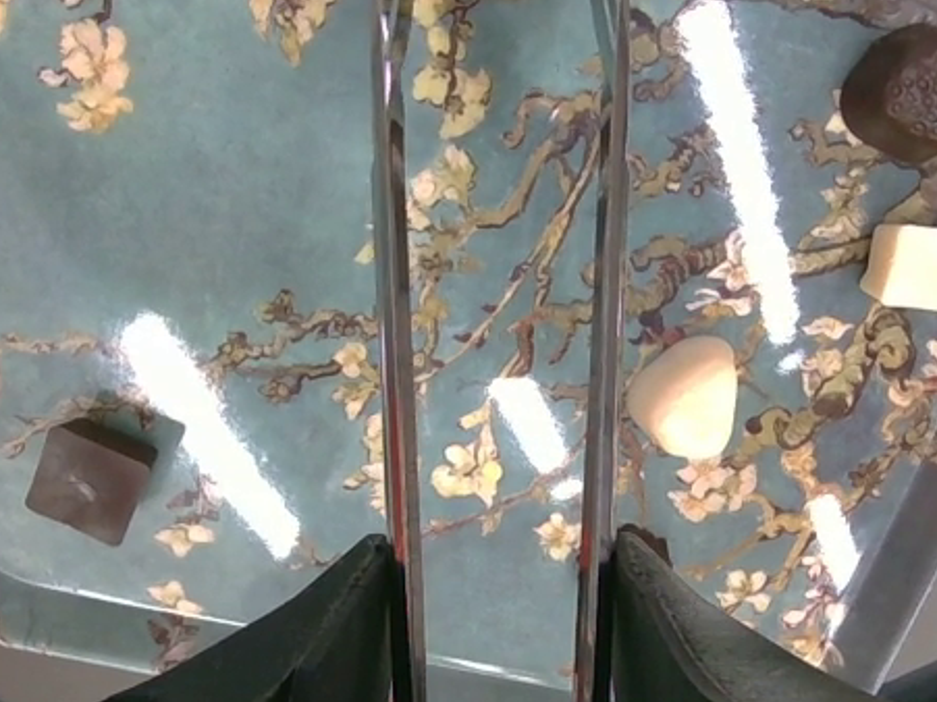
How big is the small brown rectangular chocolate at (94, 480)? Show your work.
True span ~ 2.7 cm
Edge pixels: (40, 457), (137, 498)
Span in the image = sqrt((137 - 40)**2 + (498 - 457)**2) = 105 px
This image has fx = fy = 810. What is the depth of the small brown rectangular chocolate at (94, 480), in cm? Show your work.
Depth = focal length * true span / span in the image = 810 * 2.7 / 105 = 20.8 cm
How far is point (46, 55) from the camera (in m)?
0.193
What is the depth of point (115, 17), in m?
0.191
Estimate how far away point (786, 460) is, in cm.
24.6
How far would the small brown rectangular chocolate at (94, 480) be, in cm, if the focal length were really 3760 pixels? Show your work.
Depth = focal length * true span / span in the image = 3760 * 2.7 / 105 = 96.7 cm
